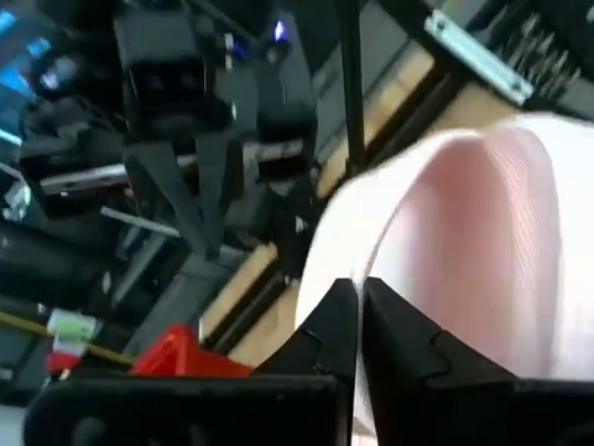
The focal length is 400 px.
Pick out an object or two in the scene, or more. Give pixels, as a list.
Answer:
- wide strap (349,266)

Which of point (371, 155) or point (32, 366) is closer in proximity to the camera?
point (371, 155)

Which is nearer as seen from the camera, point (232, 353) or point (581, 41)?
point (581, 41)

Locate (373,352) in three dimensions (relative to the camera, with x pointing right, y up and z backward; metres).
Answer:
(0.016, -0.027, -0.084)

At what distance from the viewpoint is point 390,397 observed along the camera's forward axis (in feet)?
0.238

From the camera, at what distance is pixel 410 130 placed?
0.583m

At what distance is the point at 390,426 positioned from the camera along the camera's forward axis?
73 mm

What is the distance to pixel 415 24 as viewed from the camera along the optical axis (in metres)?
0.472

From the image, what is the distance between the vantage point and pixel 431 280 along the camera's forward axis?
0.511 feet

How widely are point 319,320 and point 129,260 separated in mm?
1143

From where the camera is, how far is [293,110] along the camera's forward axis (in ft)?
0.919

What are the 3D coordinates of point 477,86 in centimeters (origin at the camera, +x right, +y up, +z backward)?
(24.3, 18.5, -52.7)

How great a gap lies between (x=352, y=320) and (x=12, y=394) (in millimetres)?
5682

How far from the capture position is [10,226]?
105.8 cm

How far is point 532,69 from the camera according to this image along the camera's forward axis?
0.497 m

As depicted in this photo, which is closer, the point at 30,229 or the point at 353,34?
the point at 353,34

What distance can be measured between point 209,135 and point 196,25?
0.209 feet

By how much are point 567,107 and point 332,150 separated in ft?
1.356
